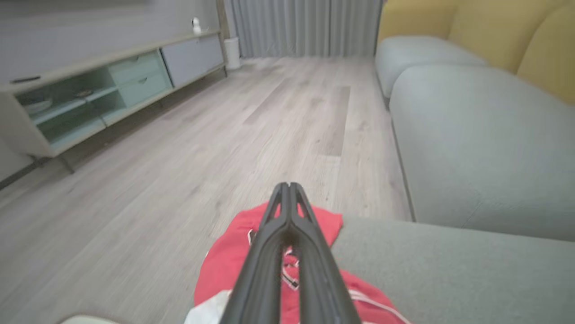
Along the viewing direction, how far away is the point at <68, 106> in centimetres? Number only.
117.7

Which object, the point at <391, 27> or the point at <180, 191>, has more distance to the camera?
point at <391, 27>

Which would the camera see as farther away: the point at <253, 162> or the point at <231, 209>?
point at <253, 162>

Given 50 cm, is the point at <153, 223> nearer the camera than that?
no

